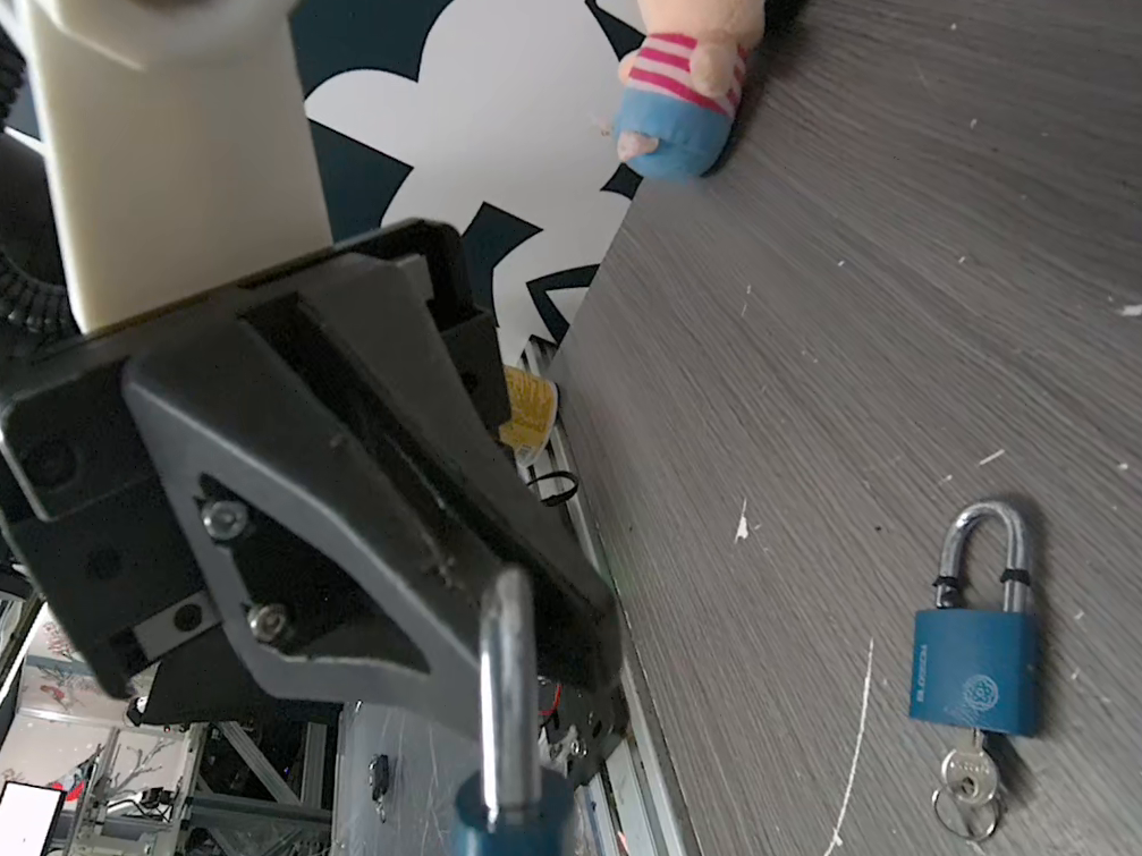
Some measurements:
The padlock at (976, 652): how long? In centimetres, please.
7.2 cm

